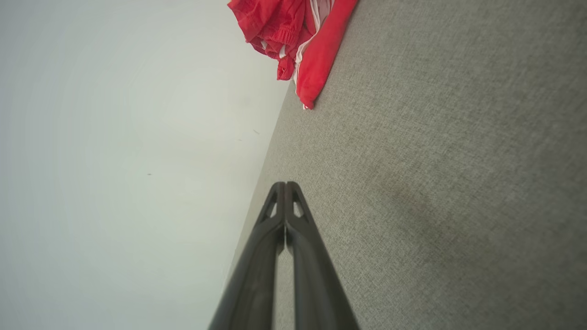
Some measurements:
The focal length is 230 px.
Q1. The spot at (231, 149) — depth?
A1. roughly 61.7 cm

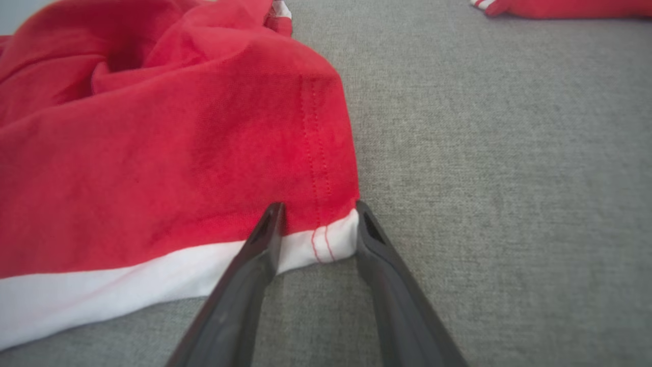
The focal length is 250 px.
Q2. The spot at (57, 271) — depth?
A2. roughly 9.6 cm

